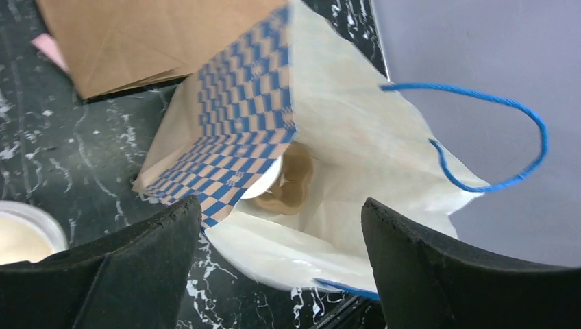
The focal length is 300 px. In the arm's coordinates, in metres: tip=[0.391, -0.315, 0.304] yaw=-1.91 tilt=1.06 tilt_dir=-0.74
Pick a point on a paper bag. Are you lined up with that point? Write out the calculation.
Paper bag: at (285, 88)
Going straight down, the gripper lands at: (158, 190)
Offset right in the picture ≈ 0.015 m
Offset up in the picture ≈ 0.066 m
Picture right, in the arm's axes = (cos(yaw), sin(yaw)) = (cos(-1.91), sin(-1.91)) = (-0.333, -0.943)
Picture up, in the arm's axes = (-sin(yaw), cos(yaw)) = (0.943, -0.333)
Move = offset right × picture right + offset up × picture up = 0.015 × (-0.333, -0.943) + 0.066 × (0.943, -0.333) = (0.057, -0.036) m
Goal = tip + move = (0.391, -0.315) + (0.057, -0.036) = (0.448, -0.351) m
Length of the move = √(0.057² + (-0.036)²) = 0.067 m
Lined up (within 0.02 m)? 0.067 ≥ 0.02, so no
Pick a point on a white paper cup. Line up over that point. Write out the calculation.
White paper cup: at (33, 238)
Going straight down, the gripper lands at: (158, 190)
Offset right in the picture ≈ -0.108 m
Offset up in the picture ≈ -0.028 m
Picture right, in the arm's axes = (cos(yaw), sin(yaw)) = (cos(-1.91), sin(-1.91)) = (-0.333, -0.943)
Picture up, in the arm's axes = (-sin(yaw), cos(yaw)) = (0.943, -0.333)
Move = offset right × picture right + offset up × picture up = -0.108 × (-0.333, -0.943) + (-0.028) × (0.943, -0.333) = (0.010, 0.111) m
Goal = tip + move = (0.391, -0.315) + (0.010, 0.111) = (0.401, -0.204) m
Length of the move = √(0.010² + 0.111²) = 0.111 m
Lined up to begin with (within 0.02 m)? 0.111 ≥ 0.02, so no
